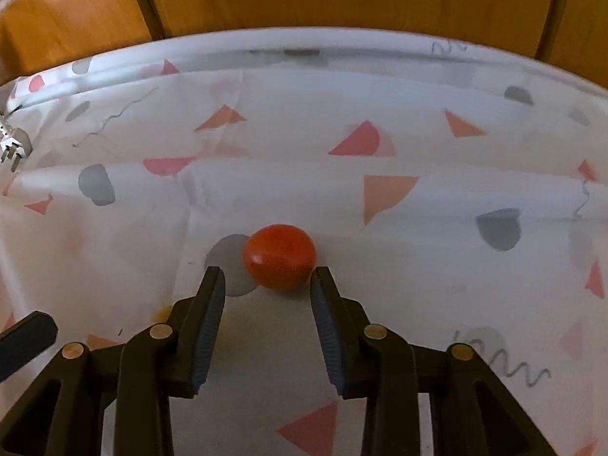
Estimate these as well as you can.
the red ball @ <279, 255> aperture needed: 3 cm.
